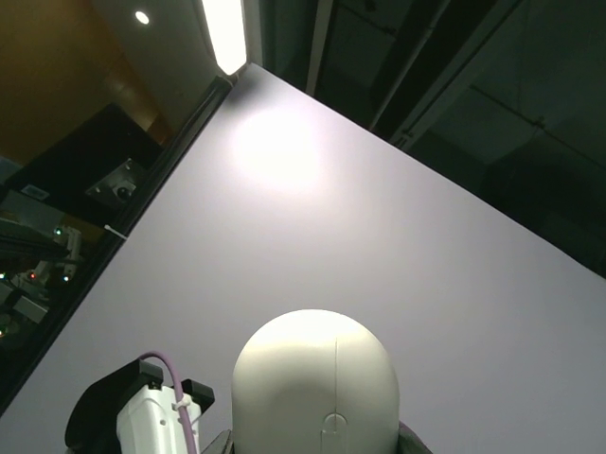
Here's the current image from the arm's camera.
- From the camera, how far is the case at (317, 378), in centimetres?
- Looks like 8.3 cm.
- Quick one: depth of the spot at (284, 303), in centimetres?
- About 72.2 cm from the camera.
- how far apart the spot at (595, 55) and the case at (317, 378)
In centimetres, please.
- I'd say 275.8 cm.
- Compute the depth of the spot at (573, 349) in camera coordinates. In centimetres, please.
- Its depth is about 74.4 cm.
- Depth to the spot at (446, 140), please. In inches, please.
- 135.7 in from the camera.
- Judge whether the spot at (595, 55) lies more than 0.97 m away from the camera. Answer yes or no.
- Yes
